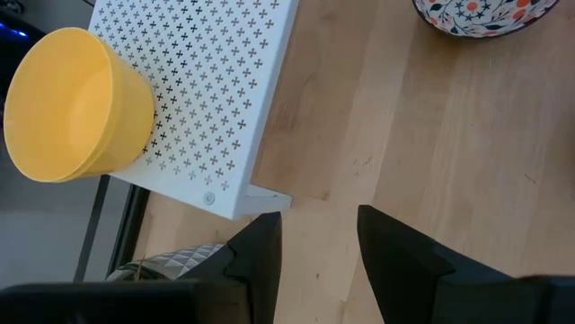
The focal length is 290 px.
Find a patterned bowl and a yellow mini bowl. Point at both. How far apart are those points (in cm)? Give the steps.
Patterned bowl: pixel (465, 18), depth ≈ 29.3 cm
Yellow mini bowl: pixel (78, 113), depth ≈ 26.2 cm
Offset in the image plane ≈ 38.6 cm
Depth offset = 29.3 - 26.2 = 3.1 cm
Straight-line distance = √(offset in the image plane² + depth offset²) = √(38.6² + 3.1²) = 38.7 cm
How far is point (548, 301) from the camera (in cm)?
3.5
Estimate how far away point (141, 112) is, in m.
0.231
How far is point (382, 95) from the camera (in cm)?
32.1
